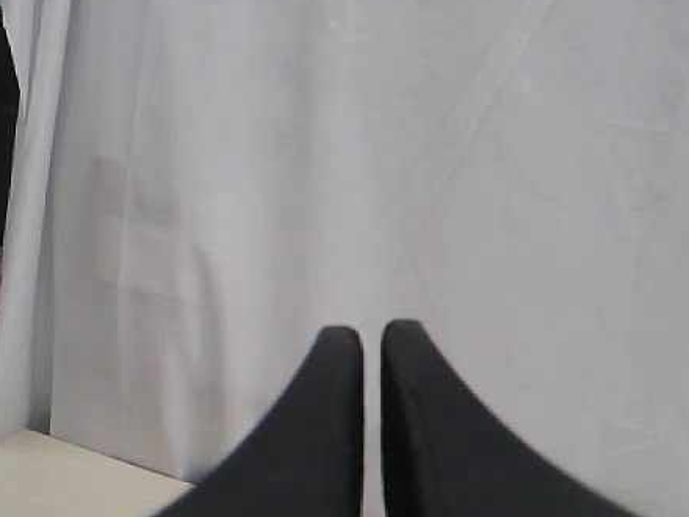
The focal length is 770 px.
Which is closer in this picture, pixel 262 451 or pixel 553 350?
pixel 262 451

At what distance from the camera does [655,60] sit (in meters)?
0.63

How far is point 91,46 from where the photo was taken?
824mm

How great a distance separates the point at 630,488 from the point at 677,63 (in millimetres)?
369

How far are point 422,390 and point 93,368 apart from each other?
894mm

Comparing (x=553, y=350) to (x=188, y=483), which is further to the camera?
(x=188, y=483)

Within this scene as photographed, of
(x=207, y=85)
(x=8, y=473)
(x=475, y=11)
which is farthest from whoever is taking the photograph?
(x=8, y=473)

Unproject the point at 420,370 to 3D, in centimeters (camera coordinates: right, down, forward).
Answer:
(1.0, 1.4, 10.0)

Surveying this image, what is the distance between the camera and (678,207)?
0.64 m

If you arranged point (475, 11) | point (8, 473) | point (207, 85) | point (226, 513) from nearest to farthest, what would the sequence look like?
point (226, 513) → point (475, 11) → point (207, 85) → point (8, 473)

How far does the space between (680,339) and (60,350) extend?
0.69 m

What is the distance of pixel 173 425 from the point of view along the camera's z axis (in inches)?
35.28

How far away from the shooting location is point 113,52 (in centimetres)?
81.3

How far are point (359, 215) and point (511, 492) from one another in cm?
68.7

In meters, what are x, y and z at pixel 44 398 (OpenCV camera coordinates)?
(-0.377, 0.175, 0.992)

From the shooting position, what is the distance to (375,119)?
72.8 centimetres

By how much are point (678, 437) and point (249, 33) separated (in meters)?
0.54

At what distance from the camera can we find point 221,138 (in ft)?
2.60

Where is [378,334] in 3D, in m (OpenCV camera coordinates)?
(0.033, 0.075, 0.774)

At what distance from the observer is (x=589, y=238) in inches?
26.54

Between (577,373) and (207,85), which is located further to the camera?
(207,85)

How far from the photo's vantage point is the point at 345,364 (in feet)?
0.33

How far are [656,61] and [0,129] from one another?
3.114 feet
